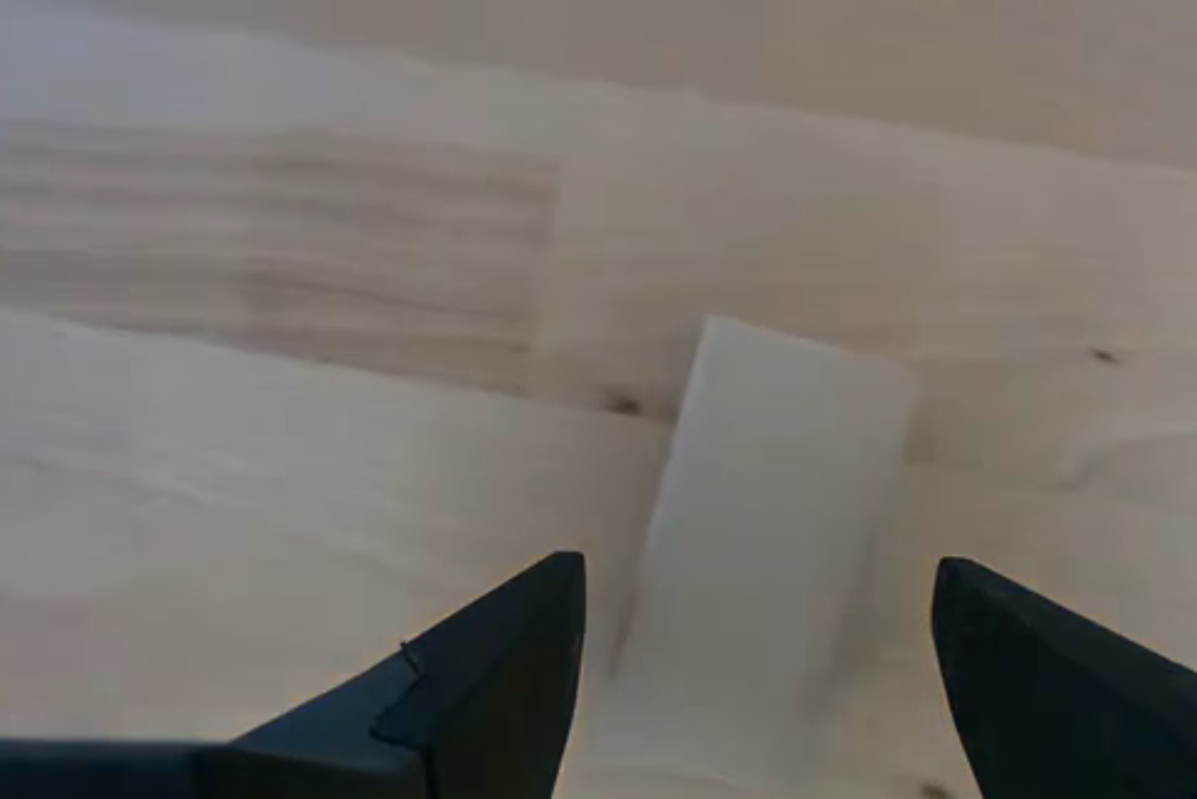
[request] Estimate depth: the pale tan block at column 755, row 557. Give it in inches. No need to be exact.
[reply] 5
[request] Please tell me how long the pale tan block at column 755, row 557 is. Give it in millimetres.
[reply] 75
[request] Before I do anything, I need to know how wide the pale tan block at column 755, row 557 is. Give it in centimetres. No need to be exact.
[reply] 3
